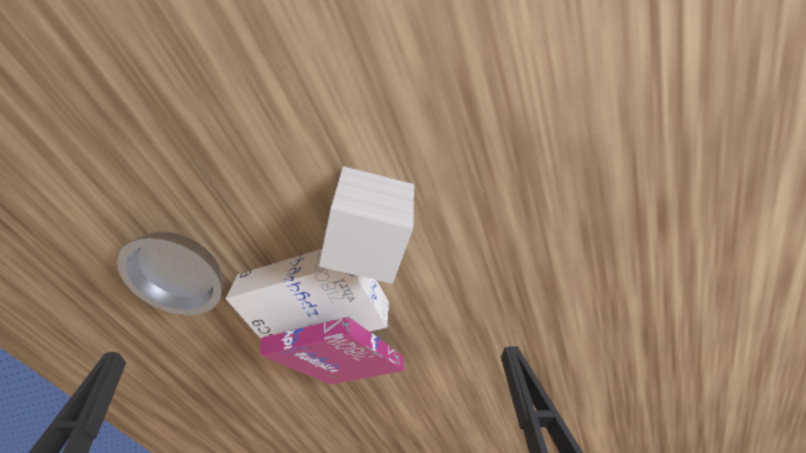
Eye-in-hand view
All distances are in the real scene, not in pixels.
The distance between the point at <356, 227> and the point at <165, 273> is 0.14 m.
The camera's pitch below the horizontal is 55°.
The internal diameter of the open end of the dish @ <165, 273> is 0.05 m.
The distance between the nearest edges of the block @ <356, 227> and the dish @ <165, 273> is 0.07 m.
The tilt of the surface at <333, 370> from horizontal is 22°.
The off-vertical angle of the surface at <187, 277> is 90°.
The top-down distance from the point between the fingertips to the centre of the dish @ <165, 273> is 0.13 m.
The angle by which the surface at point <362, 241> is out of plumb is 90°.
